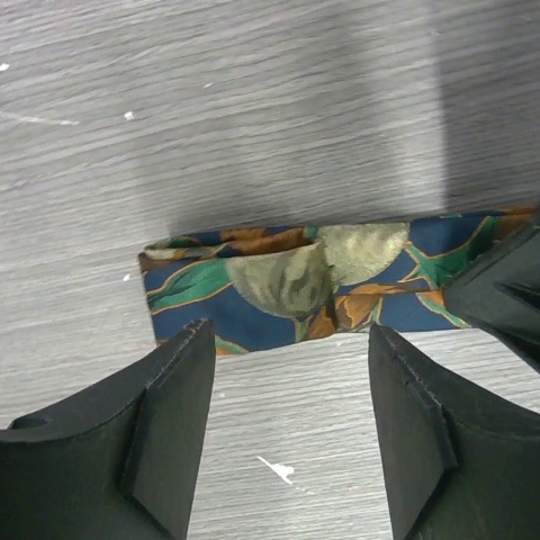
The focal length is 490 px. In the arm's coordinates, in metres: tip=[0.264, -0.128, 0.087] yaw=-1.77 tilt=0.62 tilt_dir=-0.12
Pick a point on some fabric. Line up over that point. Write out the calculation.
Fabric: pixel (289, 286)
Going straight down, the gripper lands at: (295, 300)
Offset right in the image ≈ -0.002 m
Offset up in the image ≈ 0.005 m
Image right, in the arm's axes = (cos(yaw), sin(yaw)) = (cos(-1.77), sin(-1.77)) = (-0.198, -0.980)
Image up, in the arm's axes = (-sin(yaw), cos(yaw)) = (0.980, -0.198)
Move = offset right · image right + offset up · image up = -0.002 · (-0.198, -0.980) + 0.005 · (0.980, -0.198) = (0.005, 0.001) m
Goal = tip + move = (0.264, -0.128) + (0.005, 0.001) = (0.269, -0.127) m
Length of the move = √(0.005² + 0.001²) = 0.005 m
Lined up to begin with (within 0.02 m)? 0.005 < 0.02, so yes
